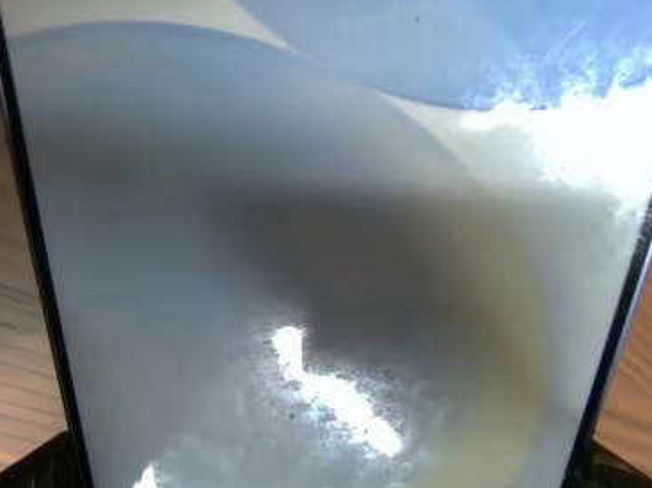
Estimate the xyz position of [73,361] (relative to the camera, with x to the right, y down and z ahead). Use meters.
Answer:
(-0.032, 0.015, 0.074)

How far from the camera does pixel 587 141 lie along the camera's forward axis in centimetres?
6.1

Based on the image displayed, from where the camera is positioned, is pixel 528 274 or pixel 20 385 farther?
pixel 20 385

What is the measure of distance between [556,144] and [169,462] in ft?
0.211

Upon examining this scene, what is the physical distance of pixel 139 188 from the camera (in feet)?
0.211

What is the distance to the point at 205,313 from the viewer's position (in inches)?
2.75

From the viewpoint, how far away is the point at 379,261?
0.219 feet

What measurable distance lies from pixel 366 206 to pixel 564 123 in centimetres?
2.3

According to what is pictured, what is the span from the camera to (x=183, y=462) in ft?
0.260

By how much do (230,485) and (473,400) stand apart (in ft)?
0.118

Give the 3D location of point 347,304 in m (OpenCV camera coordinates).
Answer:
(0.003, 0.007, 0.069)

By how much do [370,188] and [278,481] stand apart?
44 mm

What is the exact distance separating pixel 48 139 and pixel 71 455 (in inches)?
1.85

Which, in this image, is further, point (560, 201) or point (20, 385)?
point (20, 385)

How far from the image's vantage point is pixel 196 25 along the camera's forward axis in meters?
0.058

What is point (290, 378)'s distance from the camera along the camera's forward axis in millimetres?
73

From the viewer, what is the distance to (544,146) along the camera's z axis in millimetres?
61

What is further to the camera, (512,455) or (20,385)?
(20,385)

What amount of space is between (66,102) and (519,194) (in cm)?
5.0

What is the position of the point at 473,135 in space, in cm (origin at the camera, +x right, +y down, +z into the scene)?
(1.6, -1.1, 6.1)

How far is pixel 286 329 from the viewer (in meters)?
0.070
